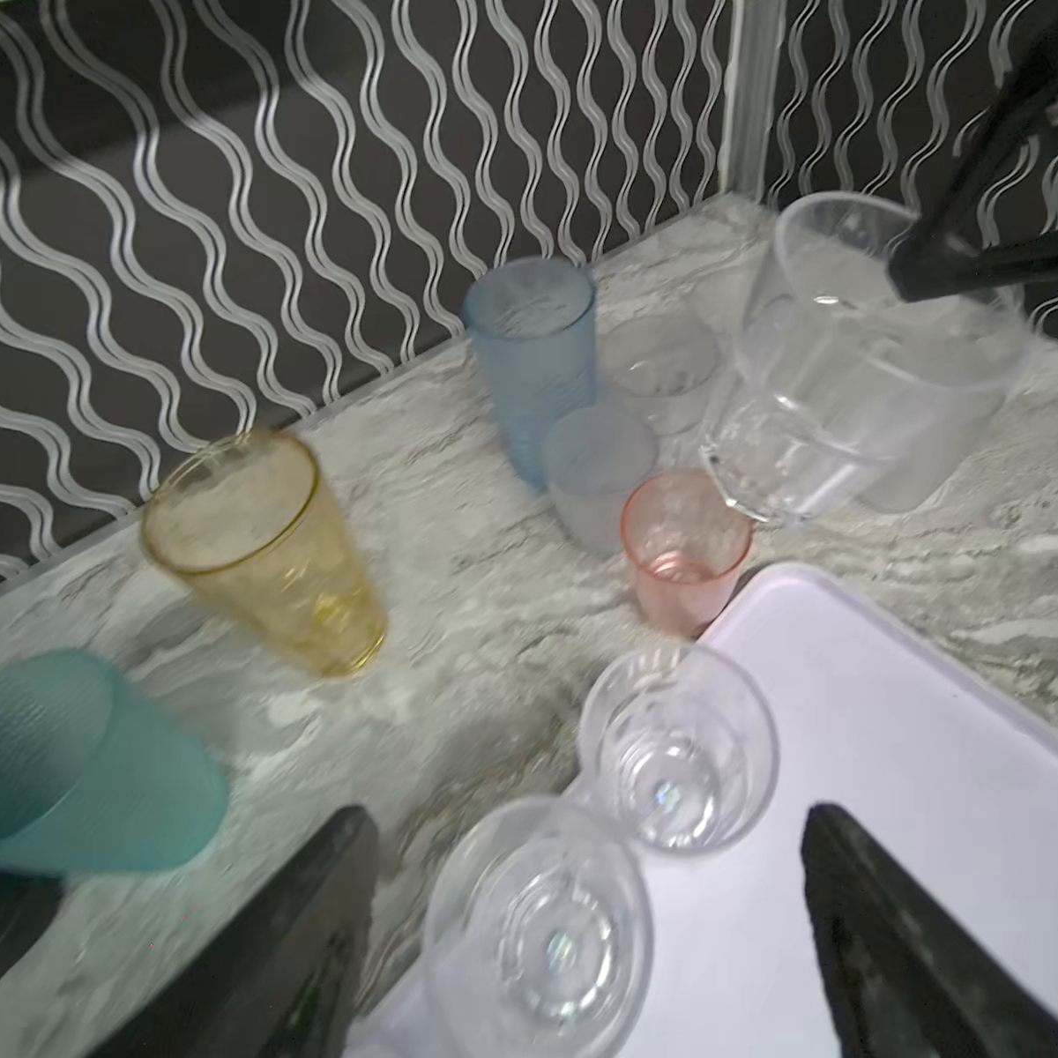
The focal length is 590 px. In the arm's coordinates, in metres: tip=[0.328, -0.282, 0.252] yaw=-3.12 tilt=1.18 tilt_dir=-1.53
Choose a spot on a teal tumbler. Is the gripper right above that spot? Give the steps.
Teal tumbler: pixel (33, 765)
Going straight down, the gripper lands at: (623, 971)
Gap right in the image ≈ -0.275 m
Gap up in the image ≈ 0.070 m
Image right, in the arm's axes = (cos(yaw), sin(yaw)) = (cos(-3.12), sin(-3.12)) = (-1.000, -0.022)
Image up, in the arm's axes = (-sin(yaw), cos(yaw)) = (0.022, -1.000)
Move = gap right × image right + gap up × image up = -0.275 × (-1.000, -0.022) + 0.070 × (0.022, -1.000) = (0.277, -0.064) m
Target = tip + move = (0.328, -0.282) + (0.277, -0.064) = (0.605, -0.346) m
Length of the move = √(0.277² + (-0.064)²) = 0.284 m
Lined up (within 0.02 m)? 0.284 ≥ 0.02, so no
